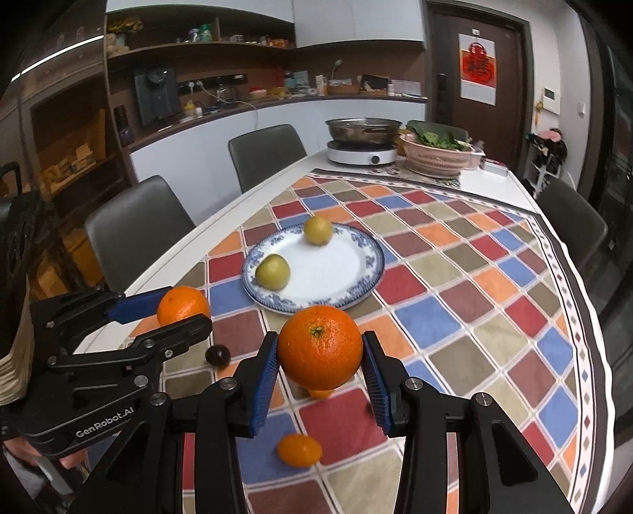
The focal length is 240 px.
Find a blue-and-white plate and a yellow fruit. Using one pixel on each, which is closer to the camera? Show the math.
Blue-and-white plate: pixel (337, 273), depth ~ 35.0 cm
Yellow fruit: pixel (273, 272), depth ~ 31.0 cm
Depths: 31.0 < 35.0
Closer to the camera: yellow fruit
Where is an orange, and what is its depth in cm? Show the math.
Location: (319, 343)
Opposite edges: (277, 348), (362, 348)
Span in pixels = 362 - 277 = 85 px
Physical span ~ 3.7 cm
Depth = focal length * physical span / span in pixels = 240 * 3.7 / 85 = 10.4 cm
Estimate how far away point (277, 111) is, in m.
1.285
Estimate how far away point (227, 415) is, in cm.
6.1
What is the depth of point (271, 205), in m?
0.554
